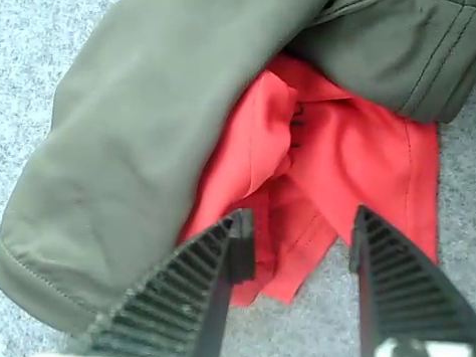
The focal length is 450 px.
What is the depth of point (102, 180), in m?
0.199
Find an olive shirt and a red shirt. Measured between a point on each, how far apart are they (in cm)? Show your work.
Olive shirt: pixel (163, 73), depth: about 19.8 cm
Red shirt: pixel (363, 164), depth: about 23.5 cm
Offset in the image plane: about 10.2 cm
Depth offset = 23.5 - 19.8 = 3.7 cm
Total distance = sqrt(offset in the image plane^2 + depth offset^2) = sqrt(10.2^2 + 3.7^2) = 10.9 cm
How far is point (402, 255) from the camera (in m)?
0.107
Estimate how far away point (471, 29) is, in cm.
21.5
